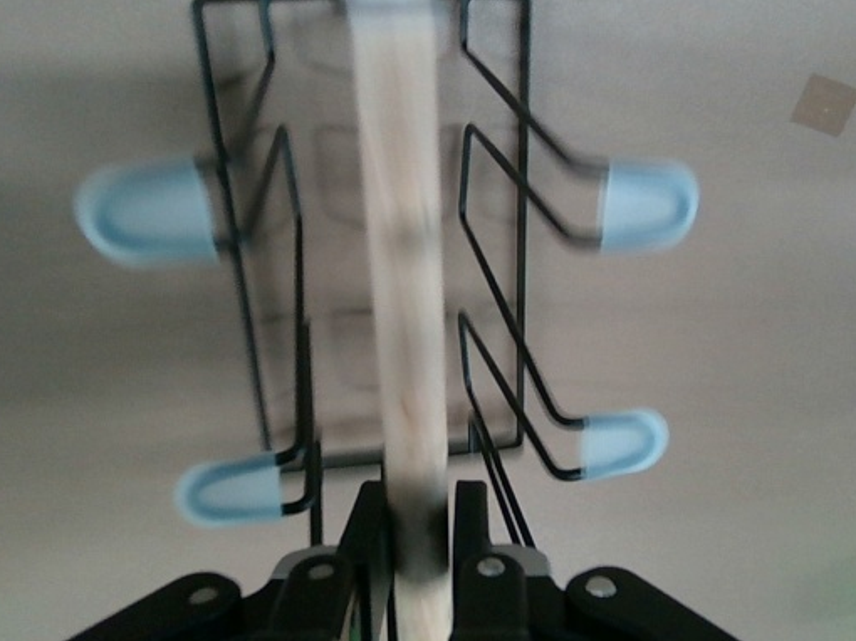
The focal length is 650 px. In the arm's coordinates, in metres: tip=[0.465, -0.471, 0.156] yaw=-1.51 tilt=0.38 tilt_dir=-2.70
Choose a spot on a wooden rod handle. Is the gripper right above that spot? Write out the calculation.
Wooden rod handle: pixel (398, 284)
Where the gripper would land: (426, 518)
Gap right in the picture ≈ -0.004 m
Gap up in the picture ≈ 0.071 m
Picture right, in the arm's axes = (cos(yaw), sin(yaw)) = (cos(-1.51), sin(-1.51)) = (0.061, -0.998)
Picture up, in the arm's axes = (-sin(yaw), cos(yaw)) = (0.998, 0.061)
Move = gap right · picture right + gap up · picture up = -0.004 · (0.061, -0.998) + 0.071 · (0.998, 0.061) = (0.071, 0.008) m
Goal = tip + move = (0.465, -0.471) + (0.071, 0.008) = (0.536, -0.463) m
Length of the move = √(0.071² + 0.008²) = 0.071 m
Lined up (within 0.02 m)? 0.071 ≥ 0.02, so no
